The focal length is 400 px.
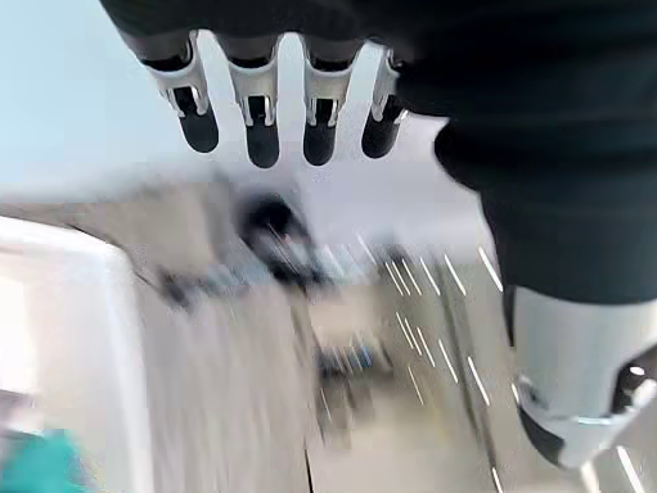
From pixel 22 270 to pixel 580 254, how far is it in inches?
19.24

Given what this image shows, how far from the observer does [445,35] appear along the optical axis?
2.55 inches

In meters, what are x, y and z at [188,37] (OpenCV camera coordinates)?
(-0.037, -0.055, 0.105)

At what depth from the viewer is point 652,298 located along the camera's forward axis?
0.301ft

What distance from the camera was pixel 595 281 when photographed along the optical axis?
91 mm

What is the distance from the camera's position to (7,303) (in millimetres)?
411

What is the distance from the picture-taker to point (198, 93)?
138 millimetres

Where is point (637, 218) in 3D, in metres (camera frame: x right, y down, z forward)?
(0.056, -0.005, 0.075)

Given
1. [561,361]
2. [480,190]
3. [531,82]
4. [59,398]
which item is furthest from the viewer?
[59,398]

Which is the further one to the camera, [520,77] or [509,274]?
[509,274]

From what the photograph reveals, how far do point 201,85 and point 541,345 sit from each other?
13.2cm

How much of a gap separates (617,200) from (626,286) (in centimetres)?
2.8

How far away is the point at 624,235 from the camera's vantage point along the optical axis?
0.079 metres

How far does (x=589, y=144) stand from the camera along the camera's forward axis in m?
0.068

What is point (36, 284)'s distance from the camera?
1.396ft

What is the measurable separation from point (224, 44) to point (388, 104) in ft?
0.292

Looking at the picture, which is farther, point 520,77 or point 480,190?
point 480,190

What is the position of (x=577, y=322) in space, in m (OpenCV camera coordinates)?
(0.062, 0.019, 0.103)

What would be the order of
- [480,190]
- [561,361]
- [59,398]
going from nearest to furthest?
1. [480,190]
2. [561,361]
3. [59,398]

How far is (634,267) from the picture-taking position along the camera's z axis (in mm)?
86

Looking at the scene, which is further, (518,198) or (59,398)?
(59,398)

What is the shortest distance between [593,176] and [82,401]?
20.31 inches

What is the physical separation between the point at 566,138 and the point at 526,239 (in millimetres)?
29
